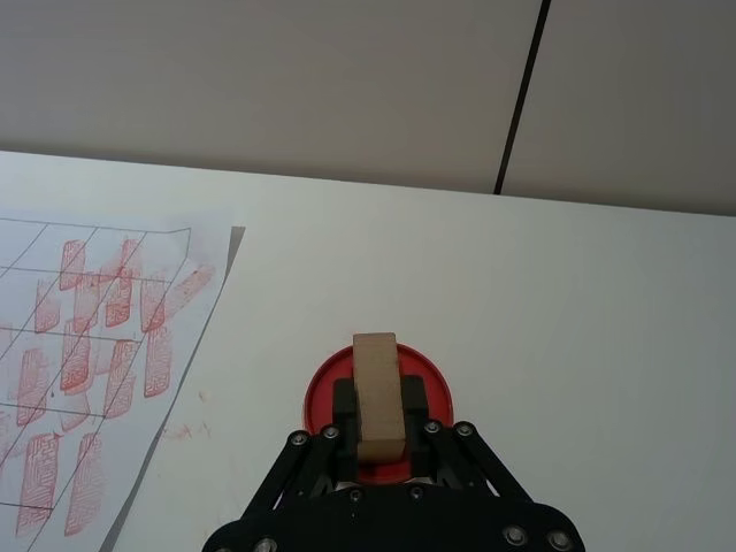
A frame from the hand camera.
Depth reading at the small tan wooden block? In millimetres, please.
167 millimetres
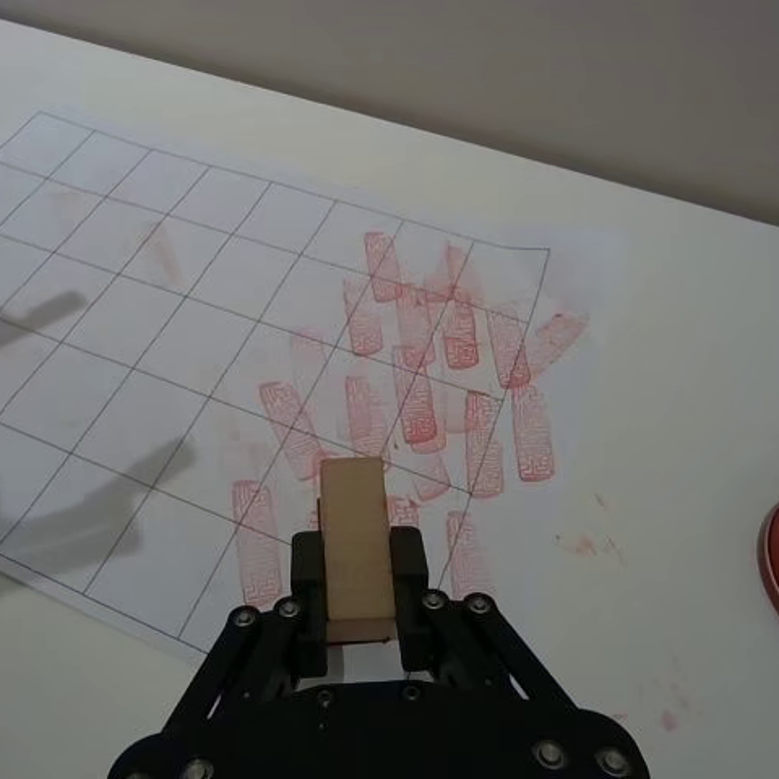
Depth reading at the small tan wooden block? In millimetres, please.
167 millimetres
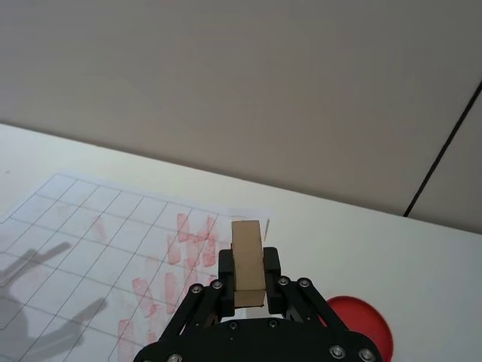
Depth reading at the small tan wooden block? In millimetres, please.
154 millimetres
